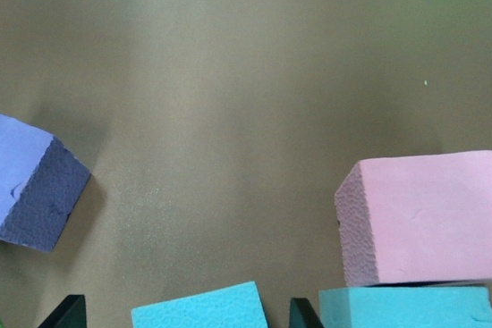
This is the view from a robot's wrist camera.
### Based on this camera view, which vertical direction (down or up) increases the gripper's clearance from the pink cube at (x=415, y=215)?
down

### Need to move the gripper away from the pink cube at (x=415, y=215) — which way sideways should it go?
left

